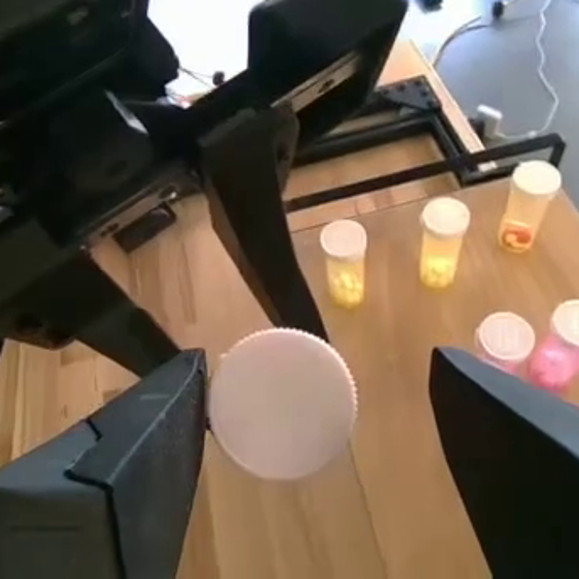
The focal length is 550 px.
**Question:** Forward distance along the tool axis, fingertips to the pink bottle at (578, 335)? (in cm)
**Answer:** 14.1 centimeters

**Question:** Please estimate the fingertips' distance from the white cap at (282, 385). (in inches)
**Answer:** 0.6 inches

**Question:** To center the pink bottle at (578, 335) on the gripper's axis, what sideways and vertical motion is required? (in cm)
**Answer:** Right: 13.5 centimeters, down: 6.4 centimeters

